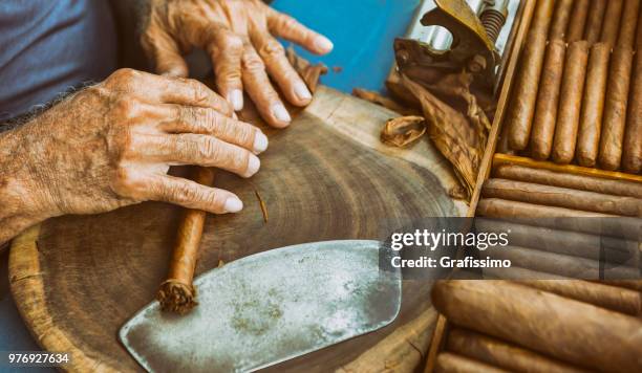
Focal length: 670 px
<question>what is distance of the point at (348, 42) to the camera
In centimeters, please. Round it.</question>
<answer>Approximately 76 centimeters.</answer>
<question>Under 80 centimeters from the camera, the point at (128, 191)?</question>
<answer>Yes.</answer>
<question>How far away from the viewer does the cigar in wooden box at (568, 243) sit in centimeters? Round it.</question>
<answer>Approximately 50 centimeters.</answer>
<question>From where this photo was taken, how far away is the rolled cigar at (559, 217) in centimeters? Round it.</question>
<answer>Approximately 51 centimeters.</answer>
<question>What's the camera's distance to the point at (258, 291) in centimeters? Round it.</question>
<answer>Approximately 50 centimeters.</answer>
